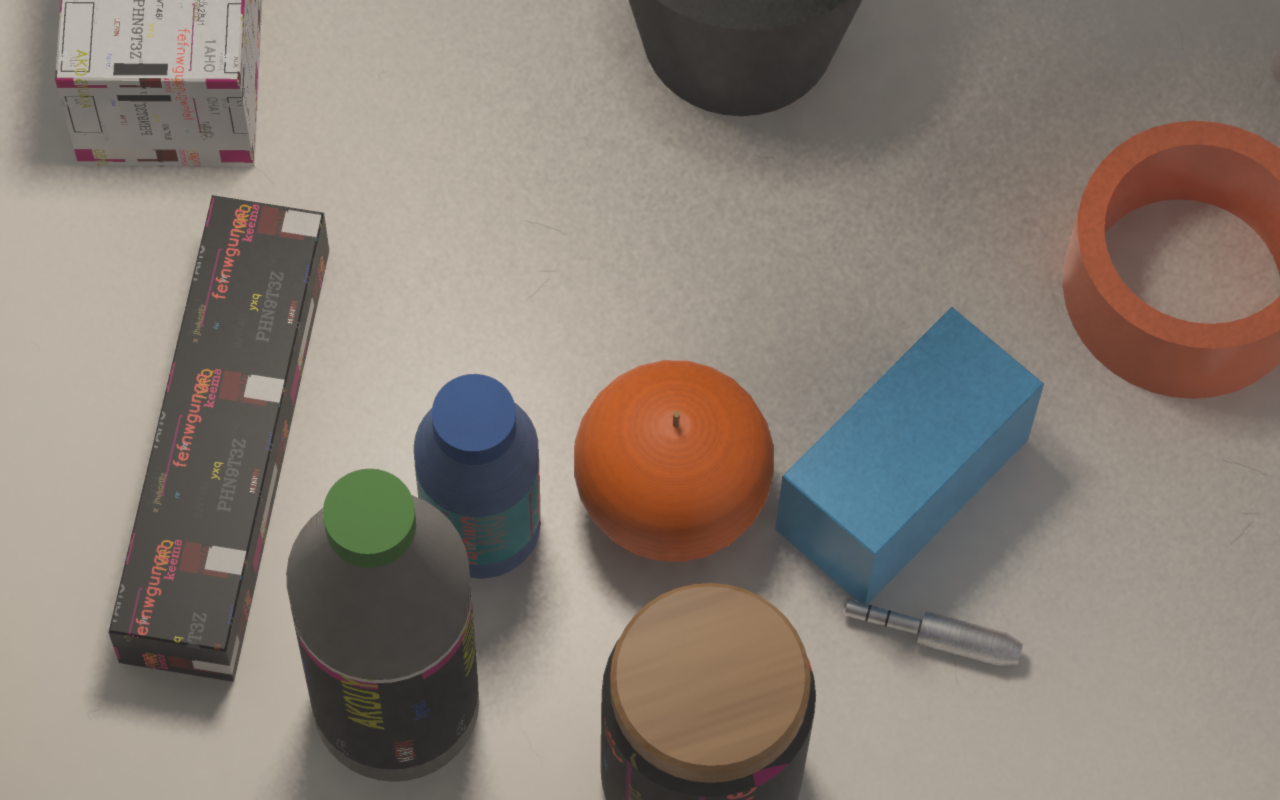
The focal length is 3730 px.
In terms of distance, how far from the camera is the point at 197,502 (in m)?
1.39

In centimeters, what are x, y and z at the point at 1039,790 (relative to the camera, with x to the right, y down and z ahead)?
(14.9, 14.5, 138.7)

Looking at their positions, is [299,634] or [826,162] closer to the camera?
[299,634]

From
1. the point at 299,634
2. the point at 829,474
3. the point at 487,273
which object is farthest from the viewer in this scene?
the point at 487,273

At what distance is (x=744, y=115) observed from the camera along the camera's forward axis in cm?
149.5

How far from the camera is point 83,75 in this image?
141.6 centimetres

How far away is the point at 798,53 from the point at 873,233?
0.281ft

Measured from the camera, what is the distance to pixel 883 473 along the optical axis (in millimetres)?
1375

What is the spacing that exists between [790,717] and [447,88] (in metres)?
0.35

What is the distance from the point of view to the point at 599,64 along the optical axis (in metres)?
1.50

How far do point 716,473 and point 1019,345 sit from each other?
15.9 centimetres

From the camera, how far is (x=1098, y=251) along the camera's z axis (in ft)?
4.66

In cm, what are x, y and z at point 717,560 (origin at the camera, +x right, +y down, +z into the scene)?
(3.0, 6.1, 142.1)

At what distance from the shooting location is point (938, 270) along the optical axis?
1470 mm

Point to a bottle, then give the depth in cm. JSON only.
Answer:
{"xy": [482, 471], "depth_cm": 133.7}

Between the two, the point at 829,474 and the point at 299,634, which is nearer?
the point at 299,634

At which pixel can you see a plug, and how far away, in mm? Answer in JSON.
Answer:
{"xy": [945, 633], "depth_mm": 1397}

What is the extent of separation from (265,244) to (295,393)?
5.9 cm

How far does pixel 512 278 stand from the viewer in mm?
1466
